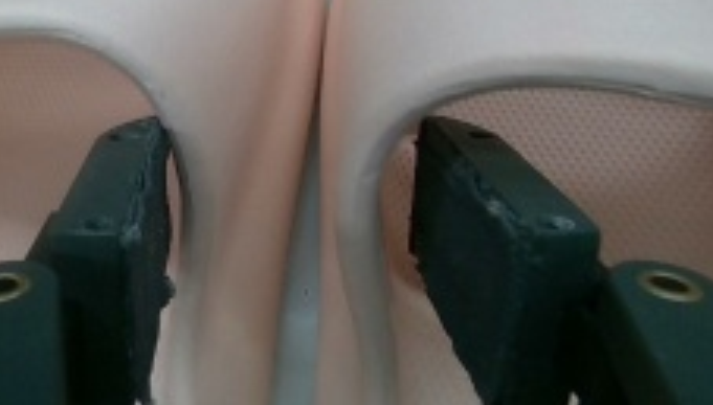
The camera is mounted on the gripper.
<question>Which one is deeper in the image, point (573, 318) or point (7, 337)? Tell me briefly.</question>
<answer>It's point (573, 318).</answer>
<question>what depth is point (29, 381) at
In metres, please. Tell me briefly.</question>
<answer>0.056 m.</answer>
<question>How far off is point (557, 346) from whoever took this picture? In metres, please. Tell me briefly.</question>
<answer>It's about 0.084 m away.</answer>
<question>Measure point (557, 346) to point (7, 337), straight line. In metres, please. Tell me briefly.</question>
<answer>Somewhere around 0.059 m.</answer>
